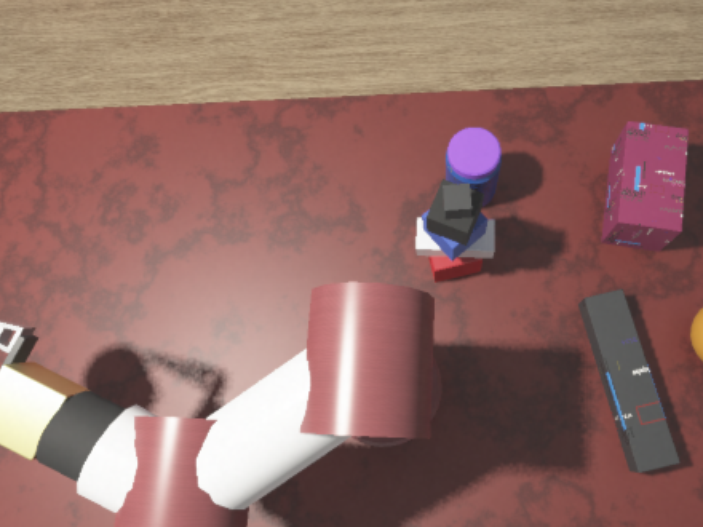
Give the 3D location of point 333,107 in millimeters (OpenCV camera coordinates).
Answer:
(-22, -208, 848)

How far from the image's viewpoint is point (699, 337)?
0.66m

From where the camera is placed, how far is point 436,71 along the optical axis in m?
1.80

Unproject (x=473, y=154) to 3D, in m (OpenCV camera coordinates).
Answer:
(0.136, -0.121, 0.686)

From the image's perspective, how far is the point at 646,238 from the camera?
0.70m

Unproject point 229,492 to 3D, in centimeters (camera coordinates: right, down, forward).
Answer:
(-8.8, 16.9, 48.1)

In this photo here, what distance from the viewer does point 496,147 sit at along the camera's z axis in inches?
26.96

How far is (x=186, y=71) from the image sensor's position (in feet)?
6.28

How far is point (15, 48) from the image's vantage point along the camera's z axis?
2015 millimetres

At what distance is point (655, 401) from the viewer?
2.156ft

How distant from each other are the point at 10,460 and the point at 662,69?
1.75m

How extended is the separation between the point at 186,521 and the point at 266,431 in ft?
0.28

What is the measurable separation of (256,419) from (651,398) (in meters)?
0.43

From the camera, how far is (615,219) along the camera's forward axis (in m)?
0.69

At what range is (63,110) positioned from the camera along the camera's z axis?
0.90 metres
